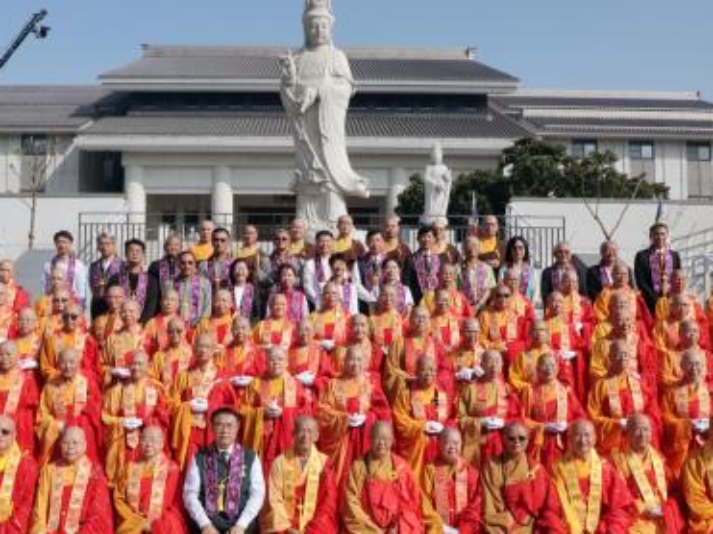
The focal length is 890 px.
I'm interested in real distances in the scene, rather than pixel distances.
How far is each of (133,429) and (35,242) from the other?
14693mm

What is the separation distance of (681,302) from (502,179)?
816 inches

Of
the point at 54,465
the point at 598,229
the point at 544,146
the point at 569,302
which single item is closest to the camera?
the point at 54,465

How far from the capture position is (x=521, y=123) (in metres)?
35.9

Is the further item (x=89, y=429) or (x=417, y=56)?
(x=417, y=56)

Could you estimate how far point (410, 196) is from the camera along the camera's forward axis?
27.6 meters

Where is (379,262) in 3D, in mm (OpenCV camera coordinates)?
(256, -52, 10012)

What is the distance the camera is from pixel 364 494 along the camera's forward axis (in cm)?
605

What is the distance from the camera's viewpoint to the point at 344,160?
522 inches

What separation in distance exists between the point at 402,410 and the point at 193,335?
228 cm

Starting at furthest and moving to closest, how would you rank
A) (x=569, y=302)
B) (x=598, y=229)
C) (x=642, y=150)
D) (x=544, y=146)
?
1. (x=642, y=150)
2. (x=544, y=146)
3. (x=598, y=229)
4. (x=569, y=302)

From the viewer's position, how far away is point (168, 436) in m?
6.91

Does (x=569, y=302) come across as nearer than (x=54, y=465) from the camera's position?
No

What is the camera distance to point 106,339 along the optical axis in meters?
7.83

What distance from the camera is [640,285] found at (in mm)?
10156

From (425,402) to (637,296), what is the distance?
3131 mm

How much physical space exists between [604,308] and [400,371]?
237cm

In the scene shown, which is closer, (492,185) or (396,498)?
(396,498)

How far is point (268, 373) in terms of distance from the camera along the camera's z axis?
713 centimetres

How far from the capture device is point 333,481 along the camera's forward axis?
6203 mm

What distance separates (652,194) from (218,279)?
78.7 feet

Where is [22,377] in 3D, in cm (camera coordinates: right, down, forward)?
(-269, 89, 698)

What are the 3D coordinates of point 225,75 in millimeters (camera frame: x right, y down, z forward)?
(-5171, -7542, 35010)
